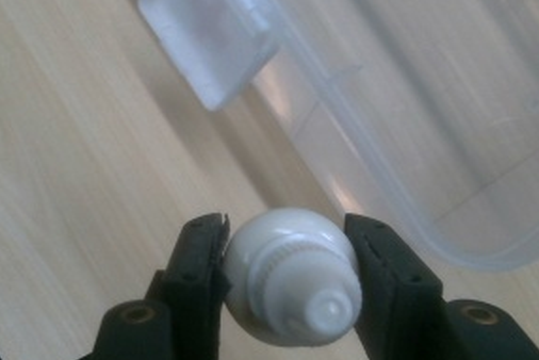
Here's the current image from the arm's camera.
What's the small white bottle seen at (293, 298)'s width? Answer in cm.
2.7 centimetres.
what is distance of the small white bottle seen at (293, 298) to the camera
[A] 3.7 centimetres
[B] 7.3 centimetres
B
